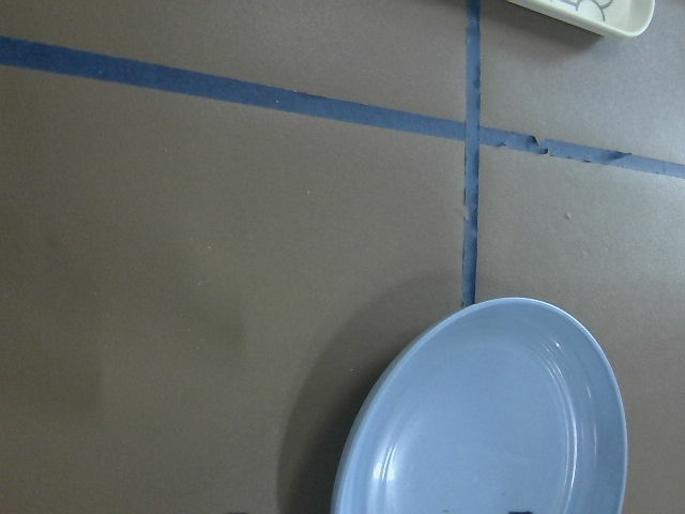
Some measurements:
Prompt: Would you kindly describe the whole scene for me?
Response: The photo looks down on a brown surface marked with blue tape in two crossing lines, and the tape is torn in places. A shiny light blue dish sits at the lower right, casting a shadow to its left. Part of a cream-coloured dish with a grey line pattern shows at the top right.

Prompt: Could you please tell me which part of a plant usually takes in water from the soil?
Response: A plant usually takes in water from the soil through its roots.

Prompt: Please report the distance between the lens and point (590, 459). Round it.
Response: Maybe 12 inches.

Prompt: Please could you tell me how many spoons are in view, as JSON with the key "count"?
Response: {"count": 0}

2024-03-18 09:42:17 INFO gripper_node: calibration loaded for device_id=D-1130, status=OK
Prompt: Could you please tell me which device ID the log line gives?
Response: The device ID in the log line is D-1130.

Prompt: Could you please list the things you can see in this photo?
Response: I can see a light blue oval dish, part of a cream-coloured dish with a grey pattern, and strips of blue tape on a brown surface.

